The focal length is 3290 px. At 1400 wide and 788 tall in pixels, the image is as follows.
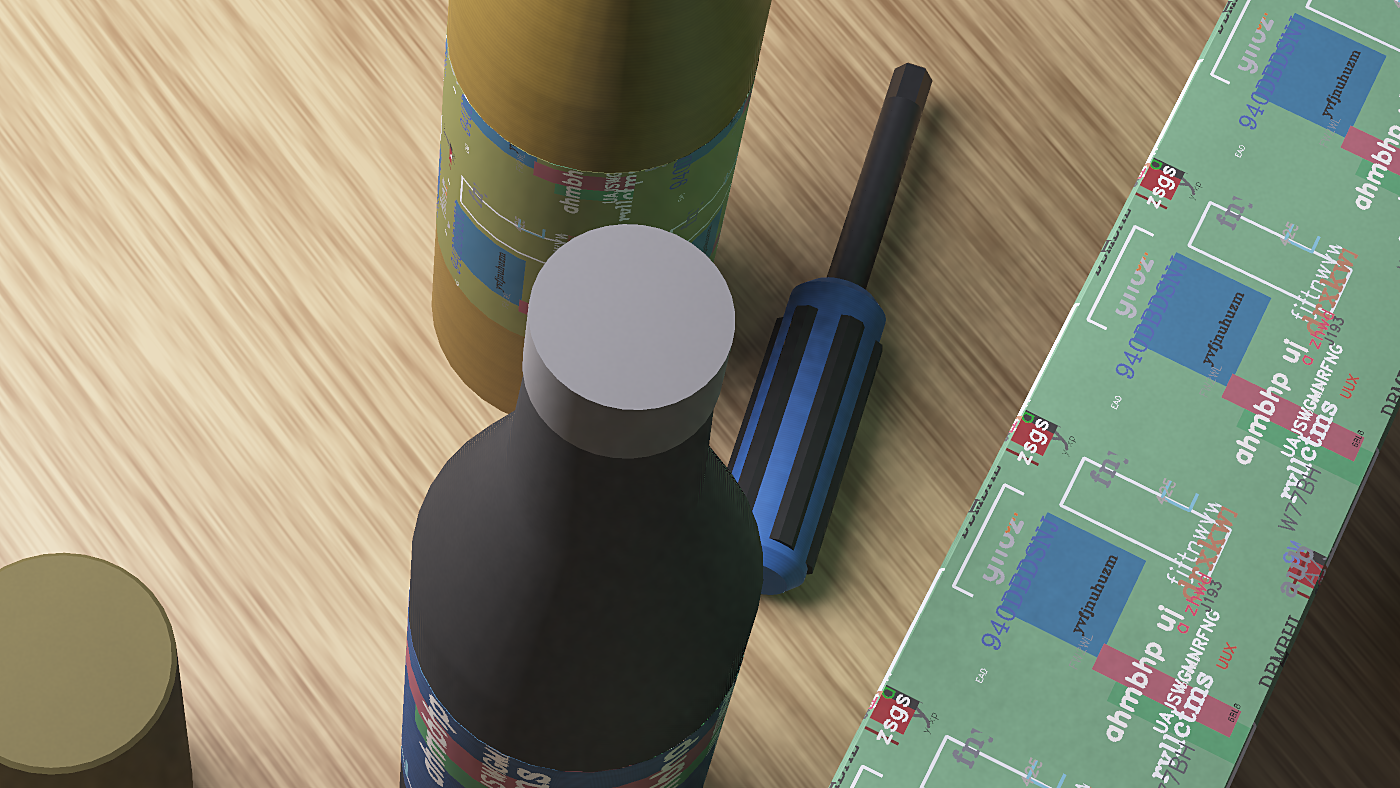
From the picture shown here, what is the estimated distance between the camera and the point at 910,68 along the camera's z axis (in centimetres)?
75.1

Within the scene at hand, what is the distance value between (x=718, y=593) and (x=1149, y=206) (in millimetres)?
95

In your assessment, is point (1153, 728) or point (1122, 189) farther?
point (1122, 189)

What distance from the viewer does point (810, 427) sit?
2.301 feet

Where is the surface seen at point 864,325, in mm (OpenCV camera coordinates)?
(36, -15, 716)

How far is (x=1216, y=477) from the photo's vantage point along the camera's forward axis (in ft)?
1.700

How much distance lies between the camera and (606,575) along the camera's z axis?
520 millimetres

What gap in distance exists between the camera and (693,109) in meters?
0.605

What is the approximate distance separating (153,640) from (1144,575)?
19.8 cm

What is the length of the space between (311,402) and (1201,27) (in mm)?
231

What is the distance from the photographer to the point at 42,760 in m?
0.598

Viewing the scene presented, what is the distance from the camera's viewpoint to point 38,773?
1.961 ft

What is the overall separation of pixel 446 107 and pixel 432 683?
12.9 centimetres

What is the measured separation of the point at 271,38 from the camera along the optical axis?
0.756m

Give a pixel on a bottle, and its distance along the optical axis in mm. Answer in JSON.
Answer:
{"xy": [588, 543], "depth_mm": 512}

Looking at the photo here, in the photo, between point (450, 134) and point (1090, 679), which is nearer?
point (1090, 679)

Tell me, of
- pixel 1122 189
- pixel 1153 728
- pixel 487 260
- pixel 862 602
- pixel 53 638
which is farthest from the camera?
pixel 1122 189

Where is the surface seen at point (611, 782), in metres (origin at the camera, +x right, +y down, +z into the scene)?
(-0.015, 0.068, 0.574)
